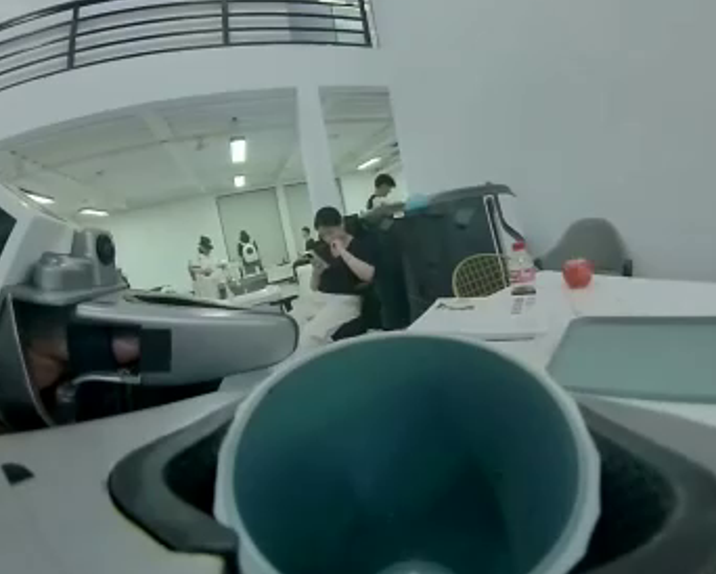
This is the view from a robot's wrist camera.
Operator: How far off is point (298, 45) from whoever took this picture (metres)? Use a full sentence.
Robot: Along the camera's viewing axis, point (298, 45) is 2.563 metres out.
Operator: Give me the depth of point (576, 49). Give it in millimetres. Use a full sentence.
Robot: In this image, the depth of point (576, 49) is roughly 1101 millimetres.
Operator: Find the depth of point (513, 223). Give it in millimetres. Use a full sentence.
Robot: The z-distance from the camera to point (513, 223) is 1620 millimetres.
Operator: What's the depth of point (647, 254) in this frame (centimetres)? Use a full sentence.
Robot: Seen from the camera, point (647, 254) lies at a depth of 114.0 centimetres.
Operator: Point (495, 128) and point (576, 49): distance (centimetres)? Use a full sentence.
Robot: The actual distance between point (495, 128) and point (576, 49) is close to 75.1 centimetres.
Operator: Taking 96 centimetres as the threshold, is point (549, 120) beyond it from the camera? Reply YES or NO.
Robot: YES.
